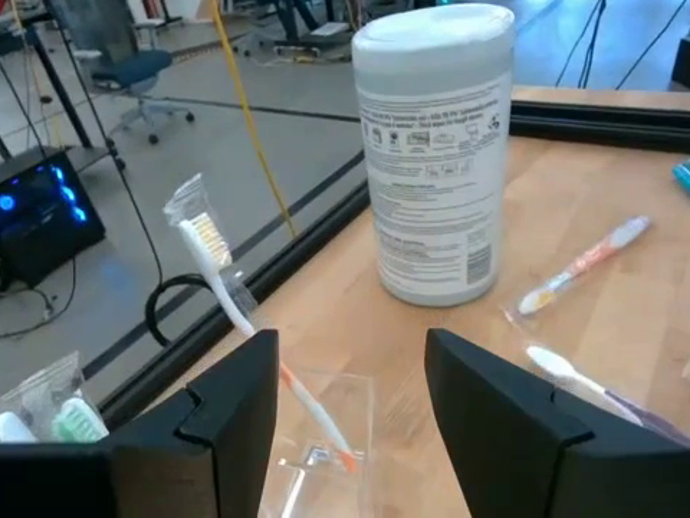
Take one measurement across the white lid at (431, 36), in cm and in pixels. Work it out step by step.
True size ≈ 9.9 cm
Edge pixels: (353, 46), (512, 27)
Size in pixels = sqrt((512 - 353)^2 + (46 - 27)^2) = 160 px
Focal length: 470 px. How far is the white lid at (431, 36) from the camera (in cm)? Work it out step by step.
Depth = focal length * true size / size in pixels = 470 * 9.9 / 160 = 29.1 cm
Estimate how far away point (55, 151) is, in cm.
217.1
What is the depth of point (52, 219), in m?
2.206
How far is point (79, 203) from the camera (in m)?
2.301
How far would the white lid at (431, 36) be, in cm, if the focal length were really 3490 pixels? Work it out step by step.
Depth = focal length * true size / size in pixels = 3490 * 9.9 / 160 = 215.9 cm
